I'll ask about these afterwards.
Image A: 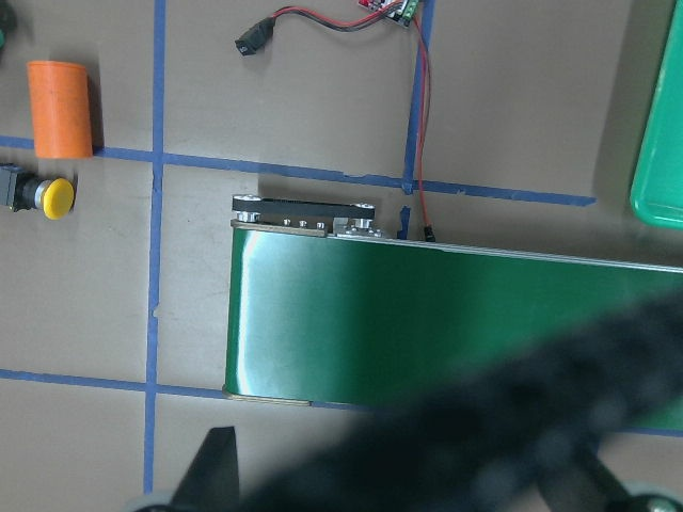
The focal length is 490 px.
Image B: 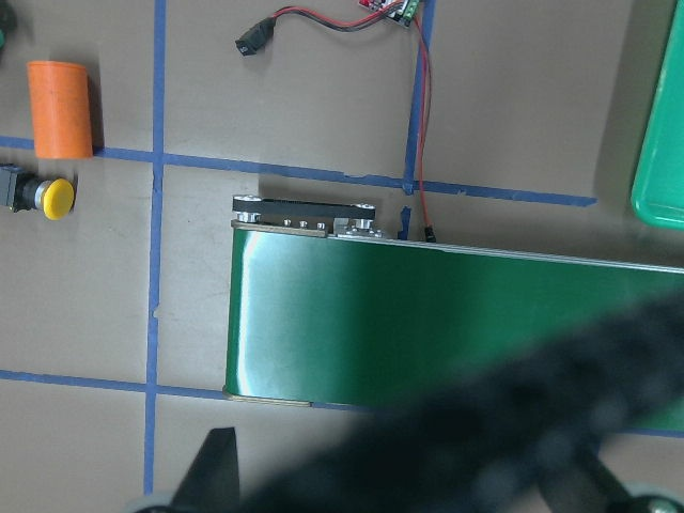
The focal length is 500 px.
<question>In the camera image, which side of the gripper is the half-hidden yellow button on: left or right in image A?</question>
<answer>left</answer>
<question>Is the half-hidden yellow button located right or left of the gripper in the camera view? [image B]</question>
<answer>left</answer>
